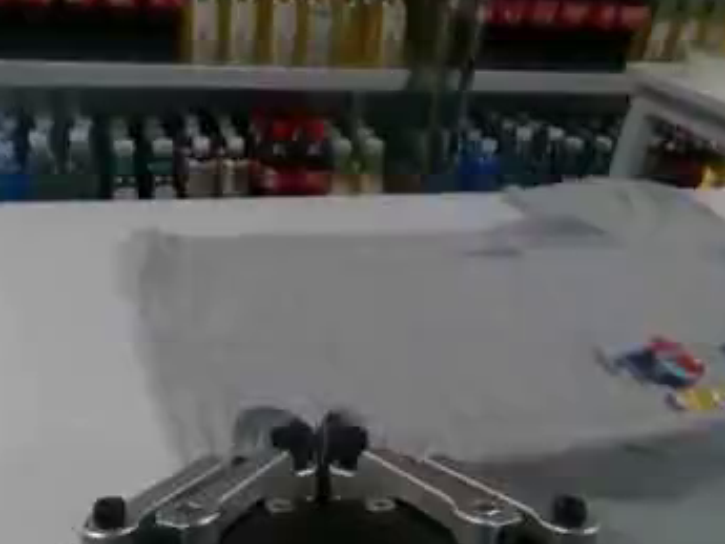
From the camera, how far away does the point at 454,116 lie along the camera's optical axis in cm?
136.0

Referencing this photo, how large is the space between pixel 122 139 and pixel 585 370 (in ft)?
3.448

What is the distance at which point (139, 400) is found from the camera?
0.342 m

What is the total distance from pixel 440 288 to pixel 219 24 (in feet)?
2.962

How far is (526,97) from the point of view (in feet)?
5.569

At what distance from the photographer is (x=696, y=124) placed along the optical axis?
50.35 inches

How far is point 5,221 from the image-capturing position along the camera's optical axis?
0.480m

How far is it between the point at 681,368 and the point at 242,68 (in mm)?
991

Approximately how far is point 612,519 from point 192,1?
1.106 m

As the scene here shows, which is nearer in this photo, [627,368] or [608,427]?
[608,427]

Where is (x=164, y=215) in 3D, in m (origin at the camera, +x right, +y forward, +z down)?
(-0.154, 0.526, -0.044)

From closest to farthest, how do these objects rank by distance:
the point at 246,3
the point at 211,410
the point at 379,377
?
1. the point at 211,410
2. the point at 379,377
3. the point at 246,3

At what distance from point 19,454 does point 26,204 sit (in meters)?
0.271

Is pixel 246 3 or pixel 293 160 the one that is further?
pixel 293 160

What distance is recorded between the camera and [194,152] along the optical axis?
4.217 ft

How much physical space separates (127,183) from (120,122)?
152 millimetres

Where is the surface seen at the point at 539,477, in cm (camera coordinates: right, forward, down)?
(8.1, 33.7, 9.6)

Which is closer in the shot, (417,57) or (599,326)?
(599,326)

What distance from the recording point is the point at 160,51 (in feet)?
3.931

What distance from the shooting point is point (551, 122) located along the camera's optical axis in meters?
1.662

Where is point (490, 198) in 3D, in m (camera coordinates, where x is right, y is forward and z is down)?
(0.113, 0.643, -0.066)

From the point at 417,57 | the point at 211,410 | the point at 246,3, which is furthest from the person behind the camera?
the point at 417,57

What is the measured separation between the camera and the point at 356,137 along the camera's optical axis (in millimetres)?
1470
